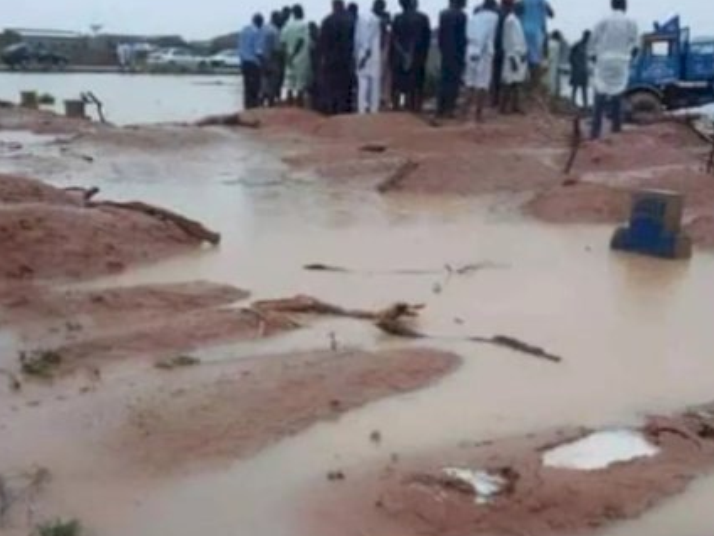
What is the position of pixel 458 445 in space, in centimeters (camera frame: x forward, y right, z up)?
(418, 35, -61)

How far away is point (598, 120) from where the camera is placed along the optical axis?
47.2ft

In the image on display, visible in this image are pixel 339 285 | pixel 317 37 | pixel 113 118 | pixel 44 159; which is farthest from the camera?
pixel 113 118

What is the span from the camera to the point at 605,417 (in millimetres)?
4550

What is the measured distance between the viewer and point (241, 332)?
5553 mm

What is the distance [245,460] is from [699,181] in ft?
25.2

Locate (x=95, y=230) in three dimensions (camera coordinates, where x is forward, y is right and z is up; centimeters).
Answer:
(732, -155, 22)

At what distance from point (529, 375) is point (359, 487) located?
4.78ft

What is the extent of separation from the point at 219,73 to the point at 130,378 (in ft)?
131

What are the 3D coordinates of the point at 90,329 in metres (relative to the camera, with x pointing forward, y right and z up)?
(5.52, -1.20, -0.28)

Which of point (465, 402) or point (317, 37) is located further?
point (317, 37)

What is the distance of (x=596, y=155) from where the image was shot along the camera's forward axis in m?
12.7

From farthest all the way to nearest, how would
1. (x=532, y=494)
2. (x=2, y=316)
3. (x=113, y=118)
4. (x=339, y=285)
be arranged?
(x=113, y=118), (x=339, y=285), (x=2, y=316), (x=532, y=494)

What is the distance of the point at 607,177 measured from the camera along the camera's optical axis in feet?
37.1

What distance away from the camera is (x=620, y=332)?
19.2 ft

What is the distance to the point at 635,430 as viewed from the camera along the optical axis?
441 centimetres

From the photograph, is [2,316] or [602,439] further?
[2,316]

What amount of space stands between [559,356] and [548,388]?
0.47m

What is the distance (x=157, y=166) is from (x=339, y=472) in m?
9.13

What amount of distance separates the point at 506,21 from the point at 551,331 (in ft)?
32.4

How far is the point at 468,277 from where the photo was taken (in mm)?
7059

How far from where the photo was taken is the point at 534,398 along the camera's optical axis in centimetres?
475

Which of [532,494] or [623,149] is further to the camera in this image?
[623,149]
